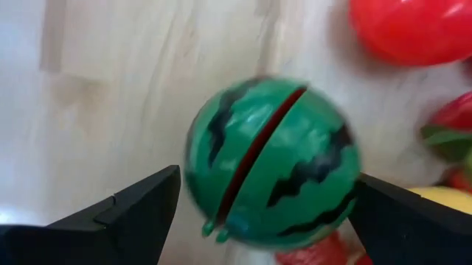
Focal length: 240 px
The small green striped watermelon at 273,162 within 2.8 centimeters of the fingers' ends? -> no
